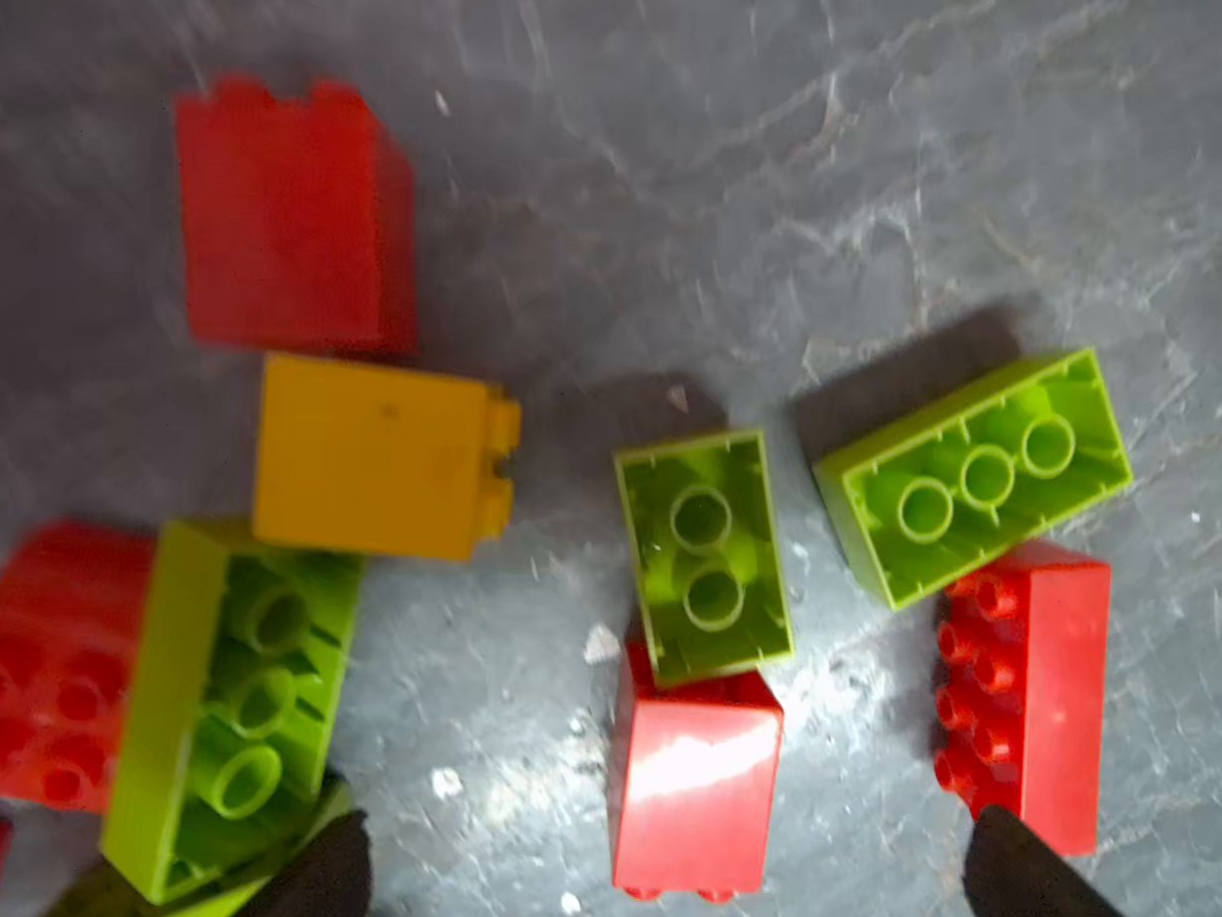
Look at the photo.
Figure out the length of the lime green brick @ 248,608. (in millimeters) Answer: Best guess, 63 millimeters.
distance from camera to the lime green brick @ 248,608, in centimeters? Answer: It's roughly 12.8 centimeters from the lens.
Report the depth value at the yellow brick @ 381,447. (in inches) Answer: It's roughly 4.9 inches from the lens.
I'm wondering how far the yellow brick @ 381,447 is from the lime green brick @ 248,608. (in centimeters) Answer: I get 3.9 centimeters.
